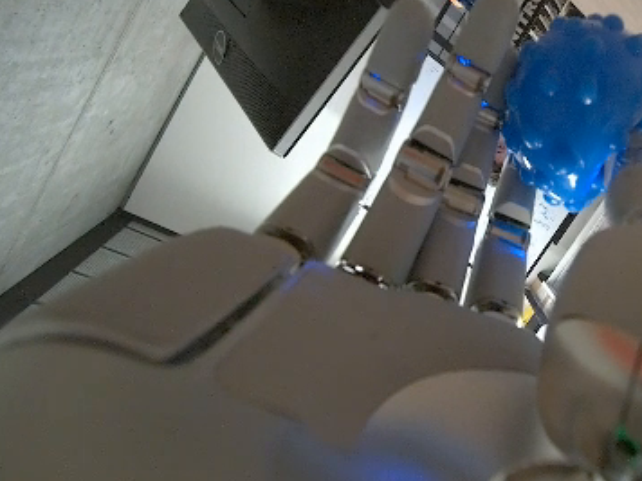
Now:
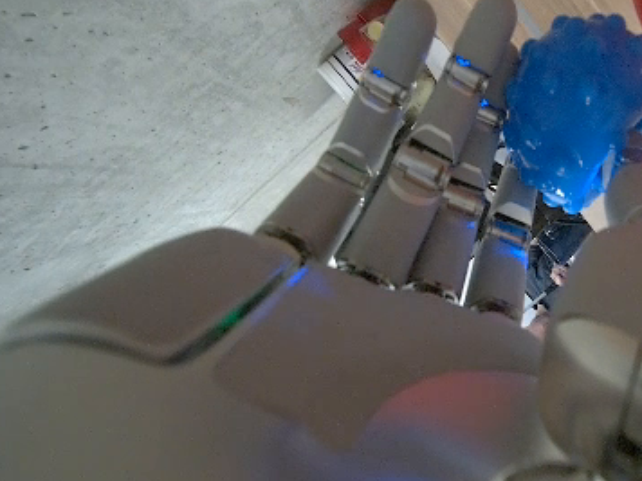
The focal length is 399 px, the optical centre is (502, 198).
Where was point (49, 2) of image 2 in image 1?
out of view
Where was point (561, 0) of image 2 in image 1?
out of view
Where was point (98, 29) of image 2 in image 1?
out of view
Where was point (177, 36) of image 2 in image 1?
out of view
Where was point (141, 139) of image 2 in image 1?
out of view
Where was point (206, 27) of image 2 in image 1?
out of view
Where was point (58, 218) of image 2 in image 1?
out of view
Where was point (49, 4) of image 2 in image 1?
out of view
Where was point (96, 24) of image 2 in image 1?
out of view
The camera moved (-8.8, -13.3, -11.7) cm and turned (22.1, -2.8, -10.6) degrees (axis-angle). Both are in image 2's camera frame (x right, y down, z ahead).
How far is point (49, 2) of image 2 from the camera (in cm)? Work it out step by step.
In image 1: out of view, so can't triangulate
Depth by eye ≈ 38.4 cm
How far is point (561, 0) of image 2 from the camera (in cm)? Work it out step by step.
In image 1: out of view, so can't triangulate
Depth by eye ≈ 29.7 cm
